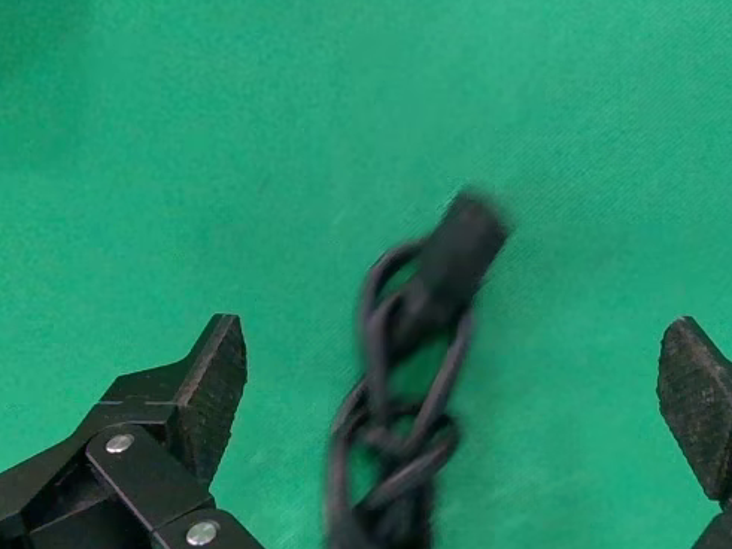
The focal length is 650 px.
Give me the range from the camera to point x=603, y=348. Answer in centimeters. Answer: I'd say 22.6 centimeters.
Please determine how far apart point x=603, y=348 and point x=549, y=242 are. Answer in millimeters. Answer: The distance is about 43 millimeters.
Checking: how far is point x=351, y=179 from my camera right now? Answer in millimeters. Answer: The camera is 237 millimeters from point x=351, y=179.
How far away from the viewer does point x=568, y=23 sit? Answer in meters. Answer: That's 0.232 meters.
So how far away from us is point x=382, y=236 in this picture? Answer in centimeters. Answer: It's about 23.4 centimeters away.
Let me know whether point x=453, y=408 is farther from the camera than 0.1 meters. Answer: yes
